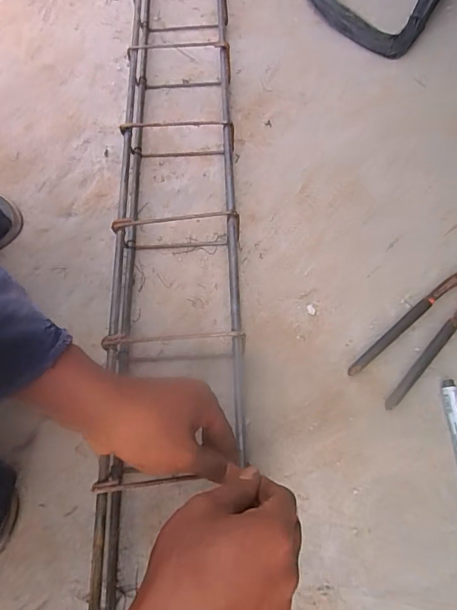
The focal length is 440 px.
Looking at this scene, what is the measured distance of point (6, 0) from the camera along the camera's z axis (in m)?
0.79

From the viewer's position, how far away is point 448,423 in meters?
0.46

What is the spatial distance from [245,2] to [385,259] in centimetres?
52.9

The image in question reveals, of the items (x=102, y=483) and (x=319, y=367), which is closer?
(x=102, y=483)

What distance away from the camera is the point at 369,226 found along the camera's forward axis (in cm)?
56.4

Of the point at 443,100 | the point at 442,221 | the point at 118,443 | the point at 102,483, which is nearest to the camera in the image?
the point at 118,443

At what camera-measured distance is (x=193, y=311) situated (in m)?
0.53

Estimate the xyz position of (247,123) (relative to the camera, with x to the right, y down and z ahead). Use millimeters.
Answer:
(29, -270, 634)

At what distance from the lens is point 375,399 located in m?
0.48

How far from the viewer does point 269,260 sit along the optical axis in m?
0.55

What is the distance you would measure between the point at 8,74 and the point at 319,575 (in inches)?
32.55

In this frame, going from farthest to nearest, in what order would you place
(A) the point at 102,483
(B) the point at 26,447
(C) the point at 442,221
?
(C) the point at 442,221 > (B) the point at 26,447 > (A) the point at 102,483

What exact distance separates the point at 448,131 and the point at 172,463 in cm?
58.4

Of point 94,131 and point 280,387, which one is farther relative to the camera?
point 94,131

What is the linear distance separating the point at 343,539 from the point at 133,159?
1.703 ft

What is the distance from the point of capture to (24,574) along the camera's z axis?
1.474ft

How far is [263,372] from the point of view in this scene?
500 millimetres

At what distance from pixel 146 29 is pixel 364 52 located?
36.9cm

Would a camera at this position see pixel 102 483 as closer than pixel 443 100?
Yes

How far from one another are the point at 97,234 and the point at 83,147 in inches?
5.97

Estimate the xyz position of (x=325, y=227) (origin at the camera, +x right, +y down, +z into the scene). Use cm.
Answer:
(12.6, -10.1, 56.6)

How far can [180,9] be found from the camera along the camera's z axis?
75.3cm

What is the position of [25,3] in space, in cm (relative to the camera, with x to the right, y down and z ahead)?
(-37.6, -55.8, 77.8)
